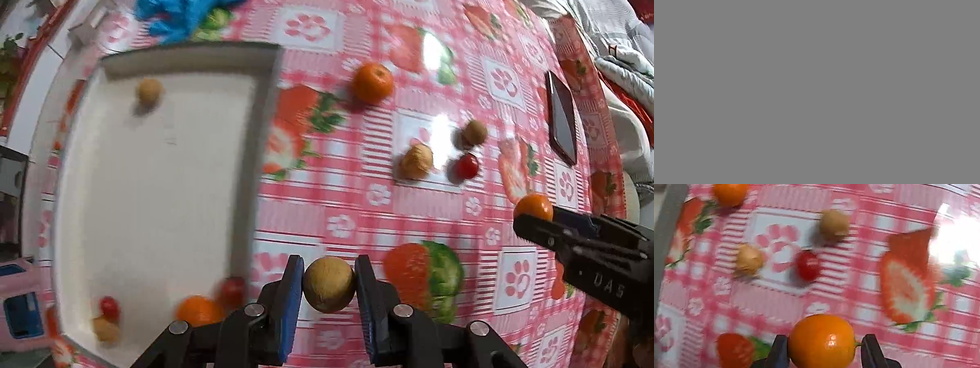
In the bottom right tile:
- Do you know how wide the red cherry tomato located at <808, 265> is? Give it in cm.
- It's about 2.0 centimeters across.
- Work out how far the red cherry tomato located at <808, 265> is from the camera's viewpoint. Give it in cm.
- The depth is 16.9 centimeters.
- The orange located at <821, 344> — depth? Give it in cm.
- The orange located at <821, 344> sits about 10.6 centimeters away.
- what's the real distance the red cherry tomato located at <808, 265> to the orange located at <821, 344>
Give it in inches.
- Estimated: 3.0 inches.
